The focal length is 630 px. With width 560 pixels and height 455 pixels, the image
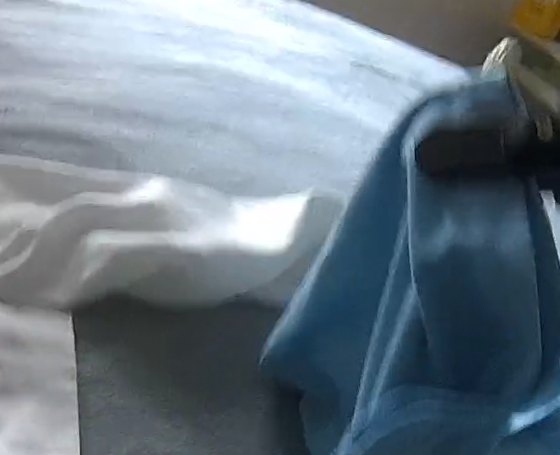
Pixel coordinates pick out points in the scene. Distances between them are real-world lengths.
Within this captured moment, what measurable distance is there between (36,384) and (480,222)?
17.0 cm

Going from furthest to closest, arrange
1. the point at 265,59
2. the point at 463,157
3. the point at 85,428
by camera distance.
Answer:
the point at 265,59
the point at 85,428
the point at 463,157

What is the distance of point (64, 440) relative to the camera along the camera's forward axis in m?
0.208

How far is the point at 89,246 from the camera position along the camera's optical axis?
29.0cm

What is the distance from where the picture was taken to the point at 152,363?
0.265m

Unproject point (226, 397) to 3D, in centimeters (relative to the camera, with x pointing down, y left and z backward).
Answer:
(7.2, 2.3, -26.5)

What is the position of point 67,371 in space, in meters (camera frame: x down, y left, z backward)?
(0.055, 0.085, -0.239)

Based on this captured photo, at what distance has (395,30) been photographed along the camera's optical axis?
198.0cm

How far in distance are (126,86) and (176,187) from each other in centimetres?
17.0

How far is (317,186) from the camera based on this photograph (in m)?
0.482

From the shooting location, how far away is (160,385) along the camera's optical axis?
0.843 ft

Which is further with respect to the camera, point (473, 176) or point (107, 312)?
point (107, 312)

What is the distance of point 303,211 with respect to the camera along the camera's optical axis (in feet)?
1.204

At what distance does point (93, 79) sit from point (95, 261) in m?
0.251

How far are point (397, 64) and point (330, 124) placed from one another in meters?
0.520

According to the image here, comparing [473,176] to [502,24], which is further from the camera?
[502,24]

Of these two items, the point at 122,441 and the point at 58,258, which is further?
the point at 58,258

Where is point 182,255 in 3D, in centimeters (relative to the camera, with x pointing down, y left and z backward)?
(1.3, 4.6, -30.0)

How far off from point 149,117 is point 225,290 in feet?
0.672

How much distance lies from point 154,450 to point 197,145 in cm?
27.1

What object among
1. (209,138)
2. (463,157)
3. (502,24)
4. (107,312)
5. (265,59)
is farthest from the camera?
(502,24)

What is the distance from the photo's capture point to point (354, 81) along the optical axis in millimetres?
816

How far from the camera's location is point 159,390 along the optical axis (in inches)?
10.02
